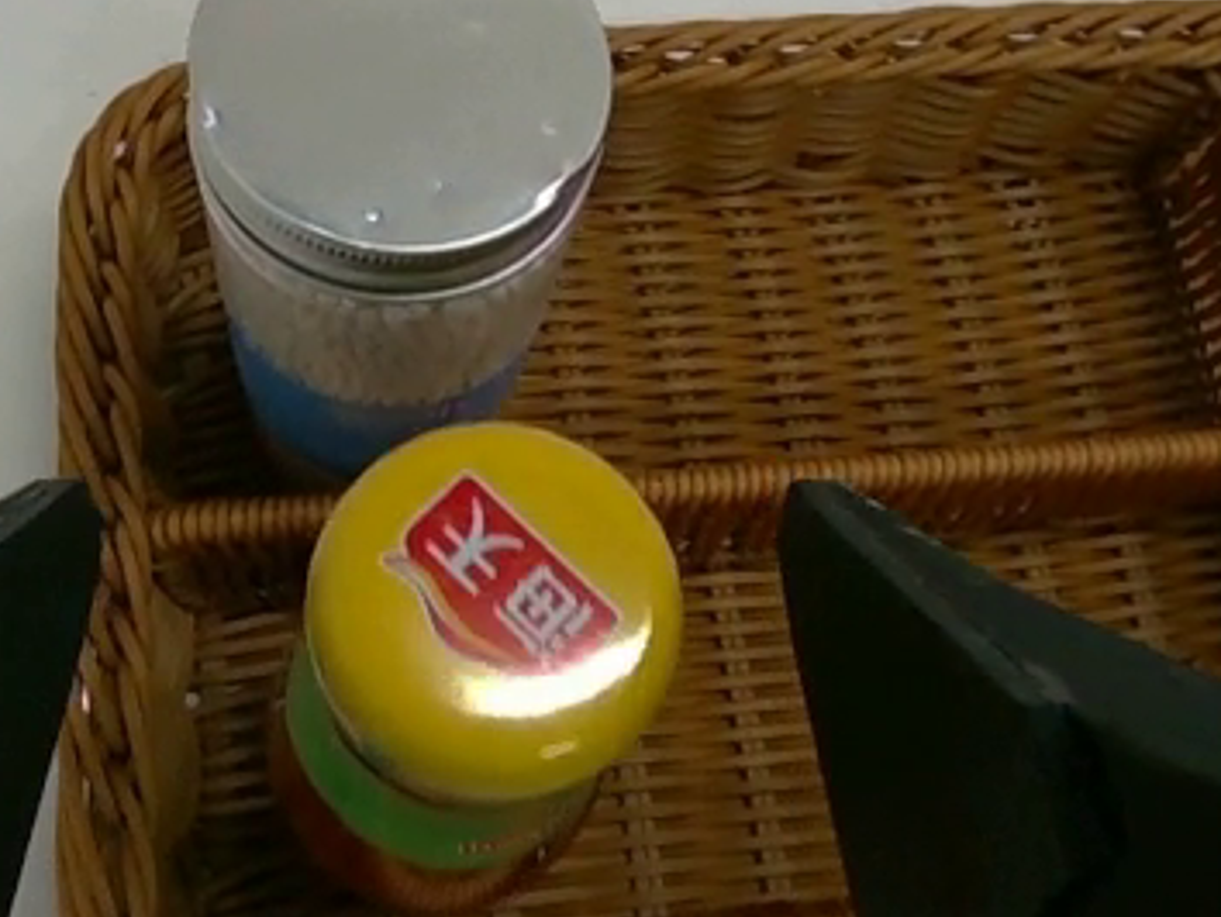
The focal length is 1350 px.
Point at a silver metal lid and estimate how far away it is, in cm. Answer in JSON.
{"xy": [398, 81], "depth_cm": 17.9}
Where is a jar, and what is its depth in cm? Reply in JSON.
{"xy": [381, 329], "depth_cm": 19.4}
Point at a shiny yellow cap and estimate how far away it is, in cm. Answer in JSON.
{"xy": [491, 611], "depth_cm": 11.6}
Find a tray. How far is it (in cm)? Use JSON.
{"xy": [967, 63], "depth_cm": 30.4}
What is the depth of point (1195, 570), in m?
0.318
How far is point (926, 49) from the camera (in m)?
0.304
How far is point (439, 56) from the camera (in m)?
0.181
